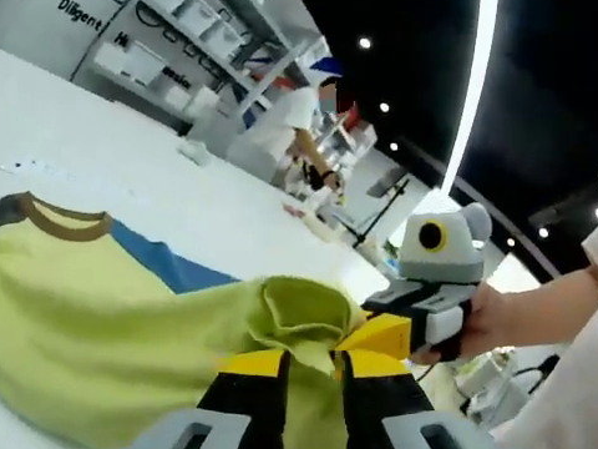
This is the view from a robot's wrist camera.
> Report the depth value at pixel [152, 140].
It's roughly 720mm from the lens.
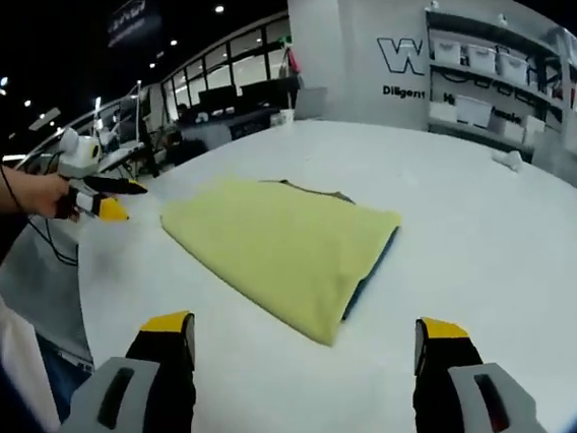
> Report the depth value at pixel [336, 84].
It's roughly 2170mm from the lens.
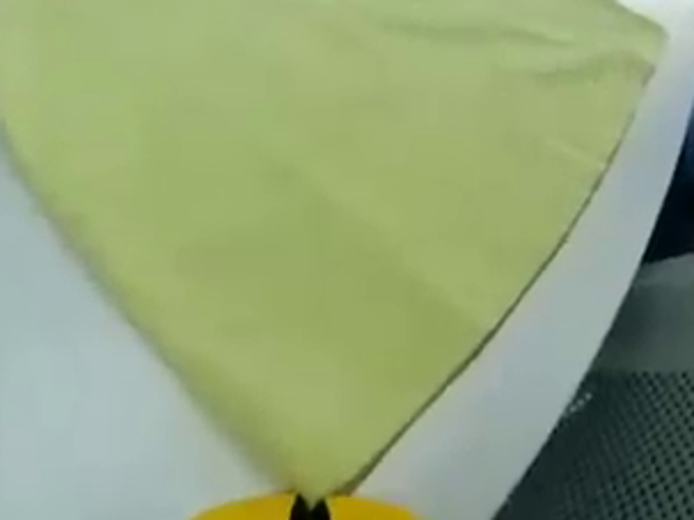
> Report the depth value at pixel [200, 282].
It's roughly 144mm from the lens.
